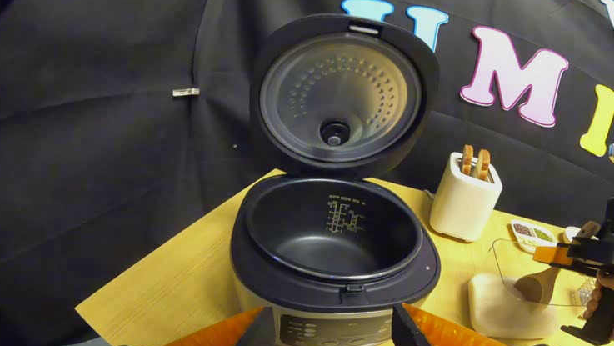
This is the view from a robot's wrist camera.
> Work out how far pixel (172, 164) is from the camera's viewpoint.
0.888m
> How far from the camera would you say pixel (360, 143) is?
0.369m
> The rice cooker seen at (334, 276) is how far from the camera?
0.213m
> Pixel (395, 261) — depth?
0.305m
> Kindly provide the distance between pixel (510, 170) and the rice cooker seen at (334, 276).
0.810m
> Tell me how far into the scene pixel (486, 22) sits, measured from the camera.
0.557m
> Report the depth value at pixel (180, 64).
0.781m
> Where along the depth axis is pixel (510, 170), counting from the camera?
0.690m
